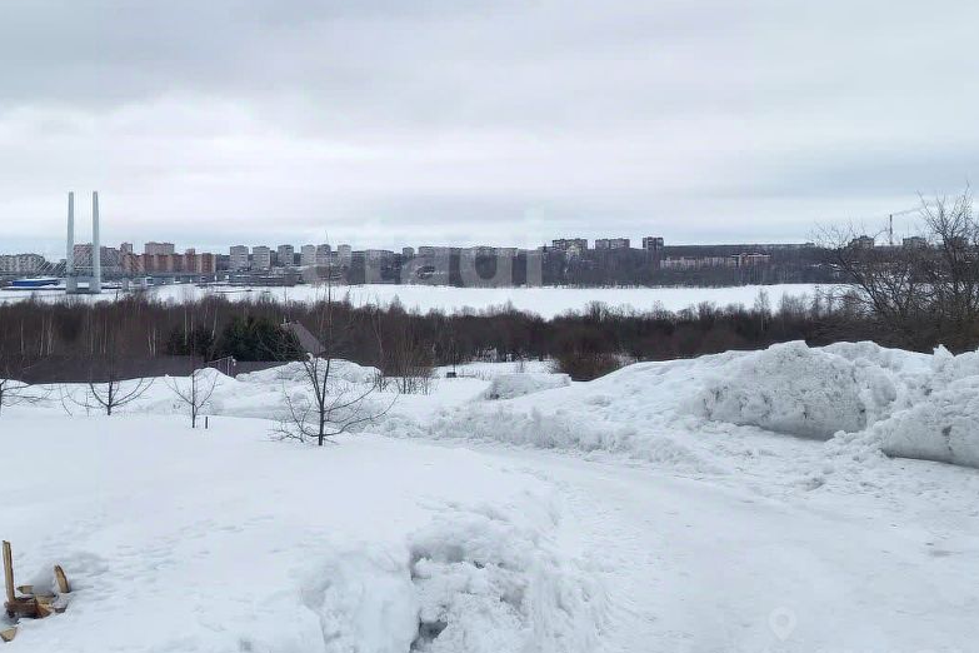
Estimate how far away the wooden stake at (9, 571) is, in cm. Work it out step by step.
Edge pixels: (5, 539), (11, 601)
Physical size ≈ 38.6 cm
Size in pixels = √((11 − 5)² + (601 − 539)²) = 62 px
Focal length ≈ 900 px
Distance from the camera = focal length × physical size ÷ size in pixels = 900 × 38.6 ÷ 62 = 560.3 cm
